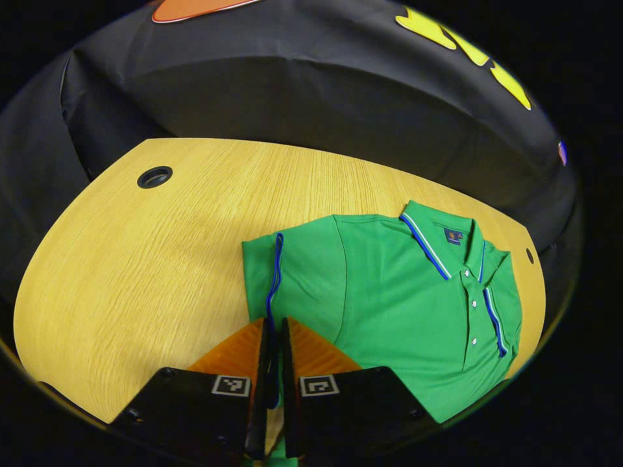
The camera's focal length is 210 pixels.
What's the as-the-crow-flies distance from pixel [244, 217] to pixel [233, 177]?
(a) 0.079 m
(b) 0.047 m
(a)
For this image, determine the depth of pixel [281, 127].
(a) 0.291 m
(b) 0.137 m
(a)
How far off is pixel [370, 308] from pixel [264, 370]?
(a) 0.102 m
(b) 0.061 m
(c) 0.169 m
(a)
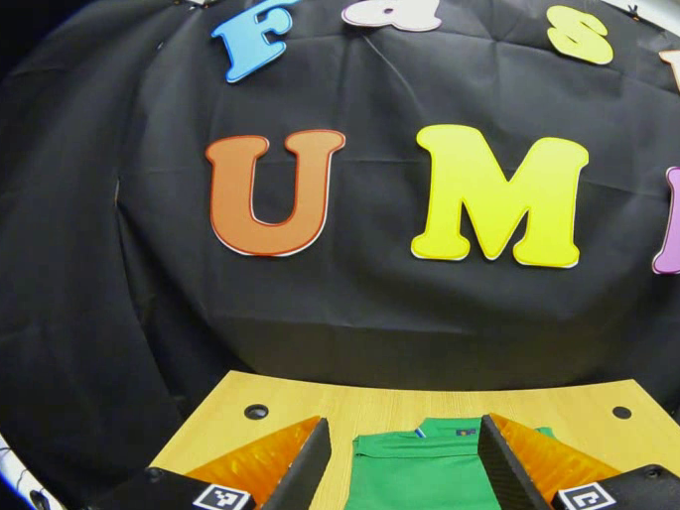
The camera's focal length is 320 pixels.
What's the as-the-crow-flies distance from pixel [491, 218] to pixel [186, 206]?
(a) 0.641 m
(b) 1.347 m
(a)
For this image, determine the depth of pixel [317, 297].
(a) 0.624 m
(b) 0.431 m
(a)
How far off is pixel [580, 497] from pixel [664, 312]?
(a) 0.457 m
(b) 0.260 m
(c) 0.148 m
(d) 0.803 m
(d)
